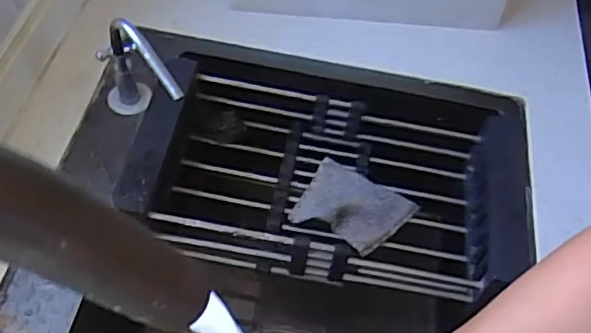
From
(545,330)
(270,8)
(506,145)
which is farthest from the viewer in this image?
(270,8)

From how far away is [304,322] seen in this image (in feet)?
2.668

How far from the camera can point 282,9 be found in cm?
70.2

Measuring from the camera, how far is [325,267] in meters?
0.589

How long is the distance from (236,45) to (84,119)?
182 mm

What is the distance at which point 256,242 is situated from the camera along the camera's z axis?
57.5 centimetres

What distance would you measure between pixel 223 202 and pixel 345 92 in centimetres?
17.5

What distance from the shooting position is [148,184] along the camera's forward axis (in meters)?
0.569

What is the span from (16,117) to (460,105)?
1.535 feet

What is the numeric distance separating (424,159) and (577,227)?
174mm

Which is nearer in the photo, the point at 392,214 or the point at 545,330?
the point at 545,330

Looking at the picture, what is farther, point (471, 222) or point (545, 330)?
point (471, 222)

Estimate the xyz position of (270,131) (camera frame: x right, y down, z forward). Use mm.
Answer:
(-28, -40, 708)

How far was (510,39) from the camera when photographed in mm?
720

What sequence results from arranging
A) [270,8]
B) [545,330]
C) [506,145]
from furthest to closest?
[270,8], [506,145], [545,330]

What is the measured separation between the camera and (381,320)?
0.809 meters

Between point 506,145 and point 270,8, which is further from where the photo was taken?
point 270,8

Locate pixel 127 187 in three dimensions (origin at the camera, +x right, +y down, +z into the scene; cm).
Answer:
(-15.7, 1.9, 56.9)

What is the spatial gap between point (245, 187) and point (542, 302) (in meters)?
0.355

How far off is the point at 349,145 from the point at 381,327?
0.867ft

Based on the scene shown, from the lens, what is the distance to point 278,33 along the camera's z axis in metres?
0.692

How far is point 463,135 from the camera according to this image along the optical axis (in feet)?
2.224

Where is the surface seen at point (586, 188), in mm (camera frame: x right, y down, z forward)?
(306, 23, 643)
